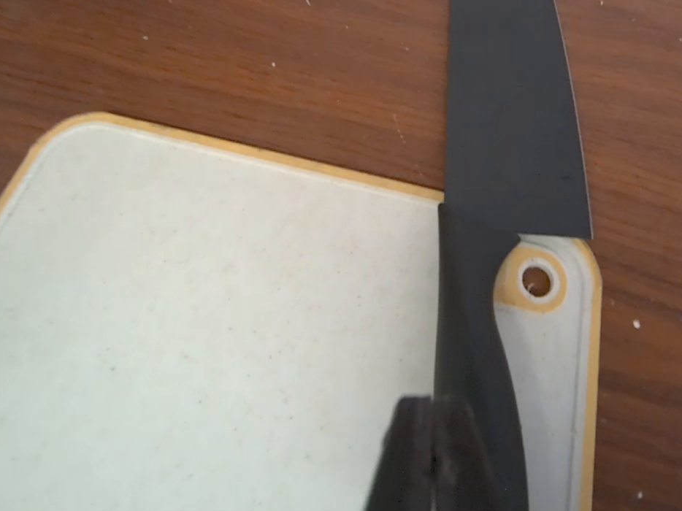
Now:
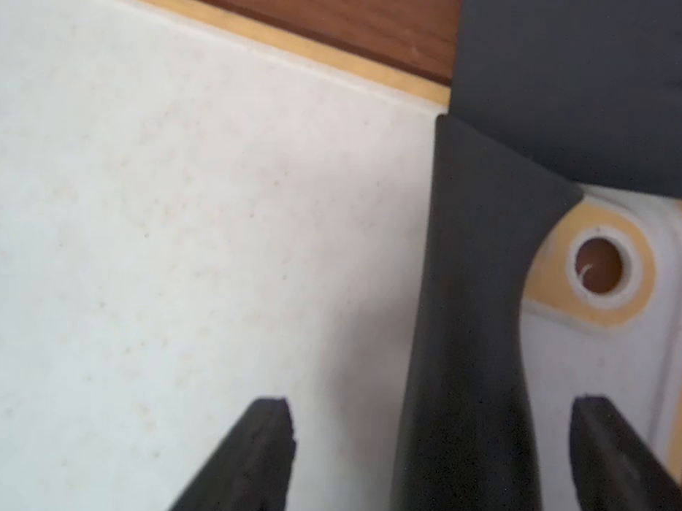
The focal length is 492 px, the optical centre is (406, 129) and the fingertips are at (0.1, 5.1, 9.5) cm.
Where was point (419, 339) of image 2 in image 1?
[440, 332]
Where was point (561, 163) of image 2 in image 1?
[506, 223]
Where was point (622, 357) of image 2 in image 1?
[555, 330]
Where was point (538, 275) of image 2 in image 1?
[501, 288]
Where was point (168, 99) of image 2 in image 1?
[287, 212]
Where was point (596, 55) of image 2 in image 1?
[518, 167]
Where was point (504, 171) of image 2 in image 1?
[476, 228]
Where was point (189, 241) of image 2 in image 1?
[303, 289]
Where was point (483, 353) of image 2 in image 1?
[477, 334]
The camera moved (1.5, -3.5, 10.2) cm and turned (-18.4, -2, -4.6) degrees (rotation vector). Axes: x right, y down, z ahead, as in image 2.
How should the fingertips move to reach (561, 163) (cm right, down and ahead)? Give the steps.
Match in image 1: (506, 223)
Lens distortion: small, but non-square pixels can throw off triangulation
Depth: about 12.0 cm
Right of the camera = (x - centre x) * depth / focal length = (561 - 406) * 12.0 / 492 = 3.8 cm
Down from the camera = (y - centre y) * depth / focal length = (163 - 129) * 12.0 / 492 = 0.8 cm
Offset = (right, down, depth) - fingertips = (3.8, 0.8, 12.0) - (0.1, 5.1, 9.5) = (3.7, -4.3, 2.5) cm
If I closed now, would that point be between the fingertips? no
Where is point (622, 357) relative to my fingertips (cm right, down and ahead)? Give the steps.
Match in image 1: (555, 330)
Lens distortion: small
Without the rotation = (555, 330) rotated by (18.4, 2, 4.6) degrees = (552, 174)
Shift in y = 174 - 357 = -183 px
Pixels from centre = 174 - 129 = 45 px
Depth = (focal length * move down - pixels from centre * move ahead) / shift = (492 * (-3.5) - 45 * 10.2) / (-183) = (-1722 - 459) / (-183) = -2181 / (-183) = 11.9 cm
Right of the camera: about 5.2 cm
Down from the camera: about 5.1 cm
Offset = (right, down, depth) - fingertips = (5.2, 5.1, 11.9) - (0.1, 5.1, 9.5) = (5.1, 0.0, 2.4) cm
If I closed now, would that point be between the fingertips? no
